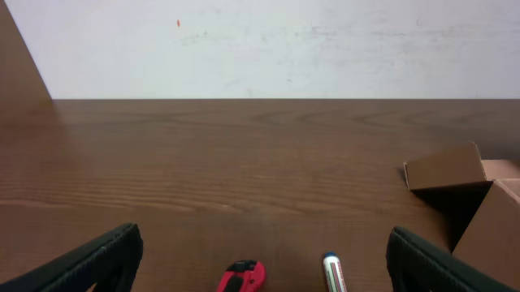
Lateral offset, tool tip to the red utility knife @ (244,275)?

16 mm left

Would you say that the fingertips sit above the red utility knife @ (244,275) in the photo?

yes

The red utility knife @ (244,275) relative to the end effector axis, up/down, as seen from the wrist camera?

143 mm down

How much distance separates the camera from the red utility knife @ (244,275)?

244 mm

